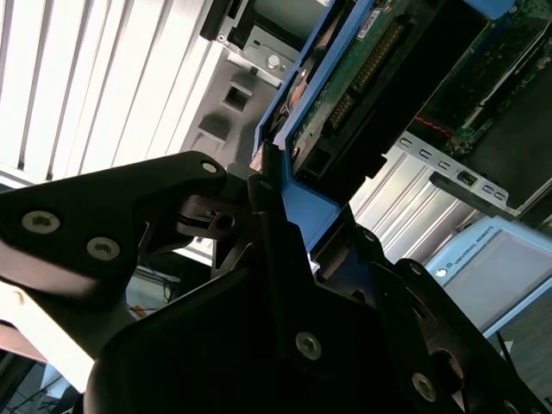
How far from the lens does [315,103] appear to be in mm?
150

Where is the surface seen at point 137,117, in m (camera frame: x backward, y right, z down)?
(-0.452, -0.183, -0.116)

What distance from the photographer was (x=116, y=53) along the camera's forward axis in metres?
0.411

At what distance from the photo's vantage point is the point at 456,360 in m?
0.096

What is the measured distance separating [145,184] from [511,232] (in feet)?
1.866

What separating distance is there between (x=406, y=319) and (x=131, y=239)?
0.069 metres

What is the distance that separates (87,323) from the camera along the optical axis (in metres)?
0.065

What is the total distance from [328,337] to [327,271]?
0.060m

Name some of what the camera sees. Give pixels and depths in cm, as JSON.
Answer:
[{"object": "disk", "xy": [362, 70], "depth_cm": 12.0}]

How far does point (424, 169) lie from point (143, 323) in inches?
19.65

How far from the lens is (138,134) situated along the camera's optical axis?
46.4cm

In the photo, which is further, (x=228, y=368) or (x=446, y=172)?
(x=446, y=172)

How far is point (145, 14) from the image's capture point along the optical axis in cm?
39.0

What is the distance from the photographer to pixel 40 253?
6.2cm

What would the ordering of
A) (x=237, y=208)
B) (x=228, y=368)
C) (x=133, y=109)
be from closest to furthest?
(x=228, y=368) → (x=237, y=208) → (x=133, y=109)

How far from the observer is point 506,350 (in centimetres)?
185.8

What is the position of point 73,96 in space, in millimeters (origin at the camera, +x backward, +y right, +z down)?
(-437, -260, -141)

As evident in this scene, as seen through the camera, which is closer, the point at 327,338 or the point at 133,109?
the point at 327,338
